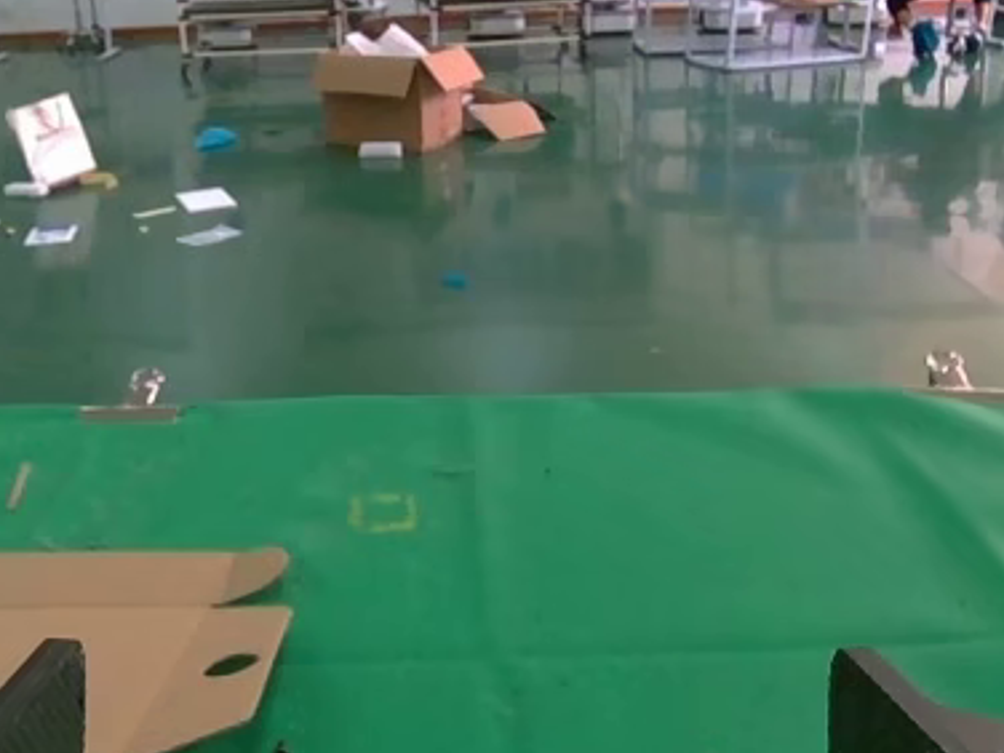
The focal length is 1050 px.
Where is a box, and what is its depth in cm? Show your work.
Location: (380, 97)
Endpoints: (322, 102), (460, 99)
Apparent span = sqrt((460 - 322)^2 + (102 - 99)^2) = 138 px
Physical span ≈ 58.7 cm
Depth = focal length * physical span / apparent span = 1050 * 58.7 / 138 = 446.6 cm
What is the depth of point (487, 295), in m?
3.16
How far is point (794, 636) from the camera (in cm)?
50.8
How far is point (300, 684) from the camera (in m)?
0.49
